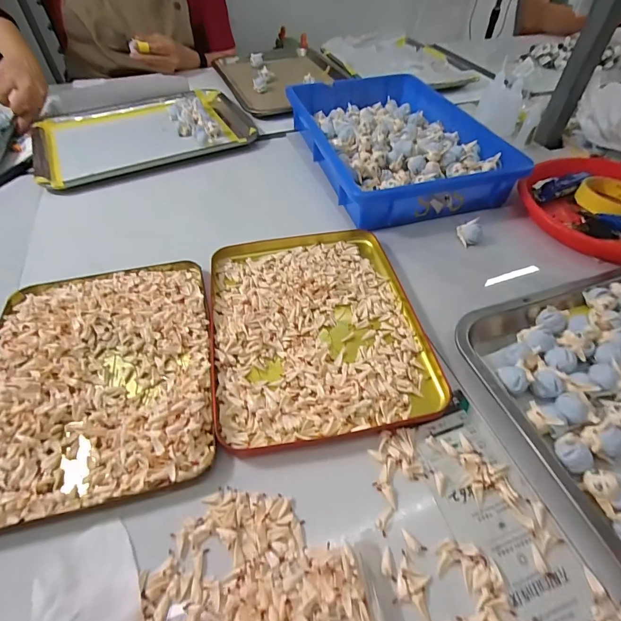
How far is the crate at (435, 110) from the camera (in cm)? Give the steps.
Opposite edges: (313, 160), (531, 160)
True size ≈ 34.1 cm
Size in the image = 531 − 313 = 218 px
Focal length ≈ 360 px
Depth = focal length × true size ÷ size in the image = 360 × 34.1 ÷ 218 = 56.3 cm
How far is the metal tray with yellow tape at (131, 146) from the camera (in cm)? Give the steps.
Opposite edges: (33, 171), (251, 118)
True size ≈ 39.9 cm
Size in the image = √((251 − 33)² + (171 − 118)²) = 224 px
Depth = focal length × true size ÷ size in the image = 360 × 39.9 ÷ 224 = 64.1 cm
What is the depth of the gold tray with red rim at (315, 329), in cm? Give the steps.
Opposite edges: (212, 392), (451, 392)
True size ≈ 24.7 cm
Size in the image = 451 − 212 = 239 px
Depth = focal length × true size ÷ size in the image = 360 × 24.7 ÷ 239 = 37.2 cm
